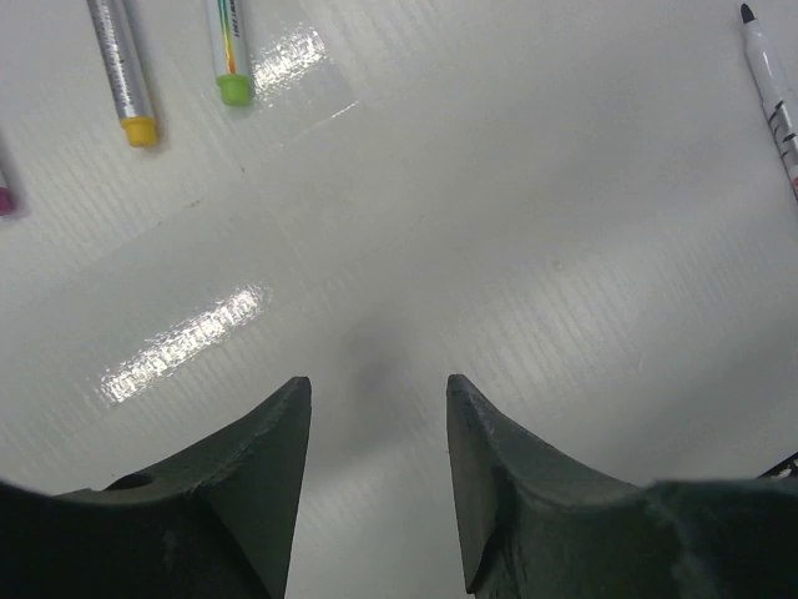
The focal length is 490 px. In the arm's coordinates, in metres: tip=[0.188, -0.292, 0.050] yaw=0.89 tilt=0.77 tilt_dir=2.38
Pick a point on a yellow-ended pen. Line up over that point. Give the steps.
Yellow-ended pen: pixel (115, 38)
Going straight down, the gripper lands at: (374, 364)
Error right in the picture ≈ -0.084 m
Error up in the picture ≈ 0.111 m
Picture right, in the arm's axes = (cos(yaw), sin(yaw)) = (cos(0.89), sin(0.89)) = (0.629, 0.777)
Picture up, in the arm's axes = (-sin(yaw), cos(yaw)) = (-0.777, 0.629)
Move = error right · picture right + error up · picture up = -0.084 · (0.629, 0.777) + 0.111 · (-0.777, 0.629) = (-0.139, 0.005) m
New position = tip + move = (0.188, -0.292) + (-0.139, 0.005) = (0.049, -0.287) m
Distance to move = √((-0.139)² + 0.005²) = 0.139 m
Lined up to begin with (within 0.02 m)? 0.139 ≥ 0.02, so no
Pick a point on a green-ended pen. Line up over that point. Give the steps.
Green-ended pen: pixel (231, 61)
Going straight down, the gripper lands at: (374, 364)
Error right in the picture ≈ -0.048 m
Error up in the picture ≈ 0.104 m
Picture right, in the arm's axes = (cos(yaw), sin(yaw)) = (cos(0.89), sin(0.89)) = (0.629, 0.777)
Picture up, in the arm's axes = (-sin(yaw), cos(yaw)) = (-0.777, 0.629)
Move = error right · picture right + error up · picture up = -0.048 · (0.629, 0.777) + 0.104 · (-0.777, 0.629) = (-0.111, 0.028) m
New position = tip + move = (0.188, -0.292) + (-0.111, 0.028) = (0.077, -0.264) m
Distance to move = √((-0.111)² + 0.028²) = 0.114 m
Lined up to begin with (within 0.02 m)? 0.114 ≥ 0.02, so no
